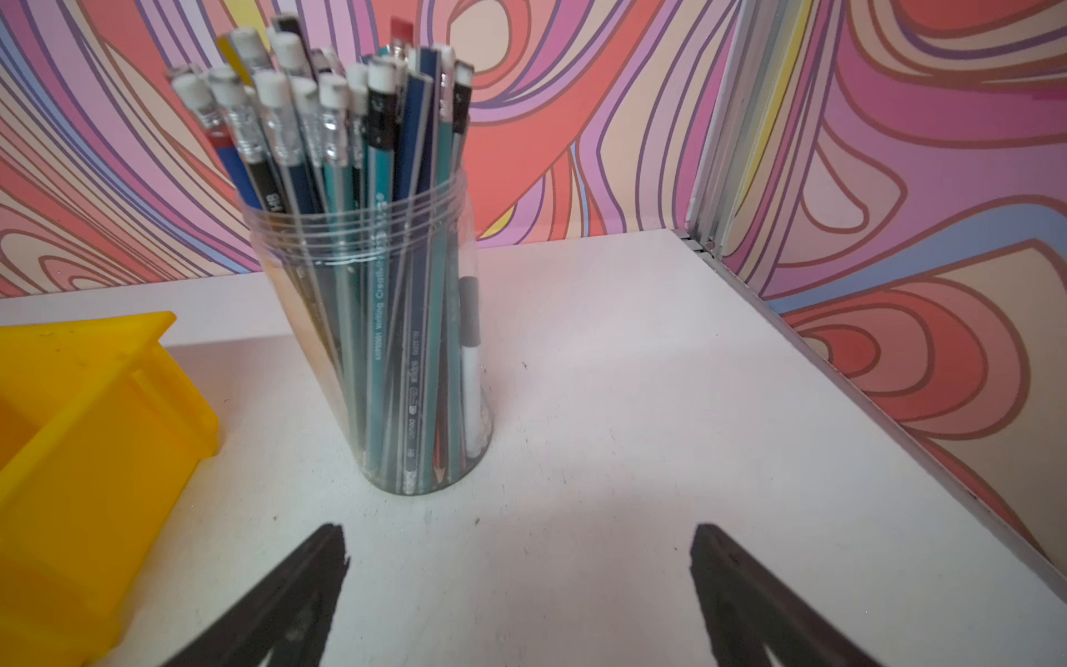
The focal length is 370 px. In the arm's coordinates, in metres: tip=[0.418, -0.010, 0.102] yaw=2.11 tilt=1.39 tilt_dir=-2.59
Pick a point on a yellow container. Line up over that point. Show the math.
Yellow container: at (109, 424)
Where the gripper would land: (520, 662)
Error right in the picture ≈ -0.181 m
Error up in the picture ≈ 0.066 m
Picture right, in the arm's axes = (cos(yaw), sin(yaw)) = (cos(2.11), sin(2.11)) = (-0.513, 0.858)
Picture up, in the arm's axes = (-sin(yaw), cos(yaw)) = (-0.858, -0.513)
Move = error right · picture right + error up · picture up = -0.181 · (-0.513, 0.858) + 0.066 · (-0.858, -0.513) = (0.036, -0.189) m
Target = tip + move = (0.418, -0.010) + (0.036, -0.189) = (0.454, -0.199) m
Length of the move = √(0.036² + (-0.189)²) = 0.192 m
Lined up before the move (within 0.02 m)? 0.192 ≥ 0.02, so no
